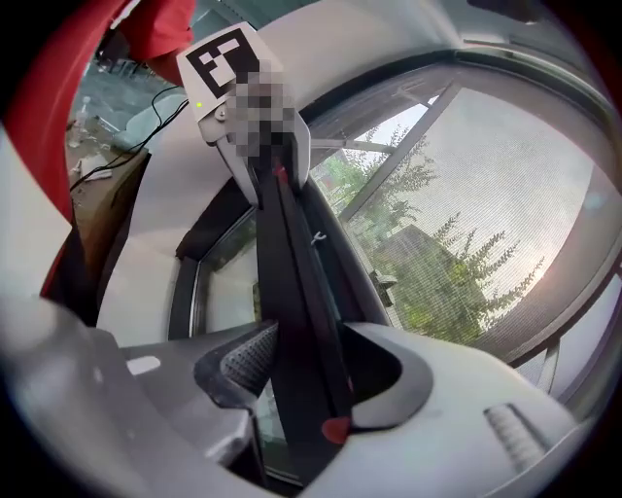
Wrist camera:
[request] Looking at this photo, what's the depth of the bar near (296, 292)? Measure in inches. Roughly is fine. Say it as you would aloud.
[reply] four inches
[request] Estimate the camera's range to the spot at pixel (429, 158). Measure in inches. Roughly is fine. Say it as you would aloud.
[reply] fourteen inches
[request] distance from camera to the spot at pixel (406, 232)? Measure in inches. Roughly is fine. Say it as you would aloud.
[reply] sixteen inches
[request] Is it the case that the spot at pixel (383, 172) lies farther from the camera than the spot at pixel (296, 272)? Answer yes or no.
[reply] yes
[request] Between the spot at pixel (396, 310) and the spot at pixel (295, 176), which is at greater depth?
[reply] the spot at pixel (396, 310)
[request] Camera-to-spot at pixel (212, 225) range? Measure in inches. Roughly is fine. Say it as you would aloud.
[reply] twenty inches
[request] How far is the spot at pixel (396, 310) to the spot at pixel (295, 176)? Measure in inches. Roughly is fine. Say it as you would aloud.
[reply] seventeen inches
[request] dist the bar near (296, 292) to the spot at pixel (383, 172)? Measure in inches. Roughly is fine. Say it as you would aloud.
[reply] twenty-two inches
